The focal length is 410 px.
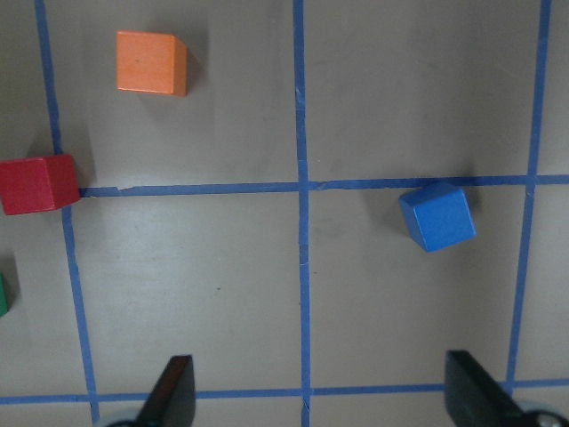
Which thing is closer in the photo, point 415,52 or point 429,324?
point 415,52

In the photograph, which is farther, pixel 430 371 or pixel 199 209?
pixel 430 371

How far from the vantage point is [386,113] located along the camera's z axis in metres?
0.411

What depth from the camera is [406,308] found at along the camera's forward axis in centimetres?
45.6

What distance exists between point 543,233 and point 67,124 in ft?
1.666

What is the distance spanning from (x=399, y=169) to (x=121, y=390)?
1.304 ft

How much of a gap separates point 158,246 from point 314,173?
0.182 metres

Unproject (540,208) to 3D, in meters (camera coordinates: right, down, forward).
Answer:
(0.266, -0.002, 0.435)

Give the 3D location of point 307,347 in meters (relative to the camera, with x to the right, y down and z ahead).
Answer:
(0.020, 0.154, 0.464)

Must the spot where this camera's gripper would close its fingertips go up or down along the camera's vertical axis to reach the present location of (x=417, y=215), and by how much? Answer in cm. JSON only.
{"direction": "up", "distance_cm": 5.5}

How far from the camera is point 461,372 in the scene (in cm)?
13.1

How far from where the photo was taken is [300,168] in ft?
1.382

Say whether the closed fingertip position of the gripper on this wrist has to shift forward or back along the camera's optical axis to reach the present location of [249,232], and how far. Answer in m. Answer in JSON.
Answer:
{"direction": "forward", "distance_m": 0.275}

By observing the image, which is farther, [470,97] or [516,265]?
[516,265]

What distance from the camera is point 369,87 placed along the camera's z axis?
406 millimetres

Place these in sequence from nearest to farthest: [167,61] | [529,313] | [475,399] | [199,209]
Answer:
[475,399], [167,61], [199,209], [529,313]

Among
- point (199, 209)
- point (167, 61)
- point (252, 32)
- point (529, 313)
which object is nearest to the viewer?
point (167, 61)

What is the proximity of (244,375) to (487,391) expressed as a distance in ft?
1.295

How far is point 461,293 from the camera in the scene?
1.488ft

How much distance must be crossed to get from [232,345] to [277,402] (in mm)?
89

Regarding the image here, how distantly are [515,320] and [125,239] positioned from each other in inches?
17.25

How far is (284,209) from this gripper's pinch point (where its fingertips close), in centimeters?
27.8

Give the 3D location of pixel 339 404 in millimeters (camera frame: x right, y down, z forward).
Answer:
(58, 226, 480)

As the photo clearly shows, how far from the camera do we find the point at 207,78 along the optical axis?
401 millimetres

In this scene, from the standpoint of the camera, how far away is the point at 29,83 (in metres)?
0.399

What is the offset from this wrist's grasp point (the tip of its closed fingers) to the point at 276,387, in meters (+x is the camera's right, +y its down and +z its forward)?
(-0.027, 0.144, 0.315)

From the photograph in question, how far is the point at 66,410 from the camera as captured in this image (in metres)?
0.475
